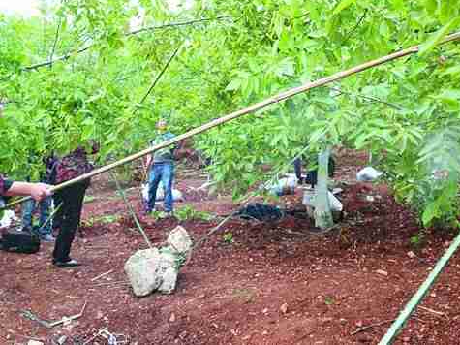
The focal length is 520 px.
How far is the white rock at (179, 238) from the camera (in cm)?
530.9
